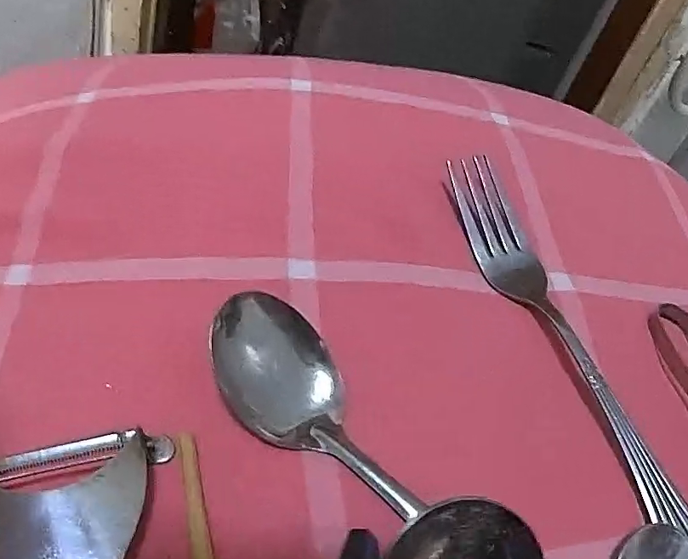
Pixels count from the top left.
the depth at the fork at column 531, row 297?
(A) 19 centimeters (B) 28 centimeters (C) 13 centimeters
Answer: (A)
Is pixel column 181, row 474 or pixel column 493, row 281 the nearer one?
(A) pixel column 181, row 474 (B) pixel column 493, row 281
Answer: (A)
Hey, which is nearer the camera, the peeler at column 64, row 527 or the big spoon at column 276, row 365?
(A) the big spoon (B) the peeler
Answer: (B)
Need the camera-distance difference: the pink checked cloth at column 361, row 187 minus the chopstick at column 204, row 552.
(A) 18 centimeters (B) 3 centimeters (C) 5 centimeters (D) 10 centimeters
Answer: (D)
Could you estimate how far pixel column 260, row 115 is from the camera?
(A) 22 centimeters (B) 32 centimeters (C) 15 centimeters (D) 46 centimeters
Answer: (A)
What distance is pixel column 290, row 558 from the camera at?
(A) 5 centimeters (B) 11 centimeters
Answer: (B)
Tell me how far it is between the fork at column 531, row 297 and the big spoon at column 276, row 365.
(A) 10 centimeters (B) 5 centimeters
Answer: (A)
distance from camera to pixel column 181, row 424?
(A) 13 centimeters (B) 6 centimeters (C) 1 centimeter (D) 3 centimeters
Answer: (A)
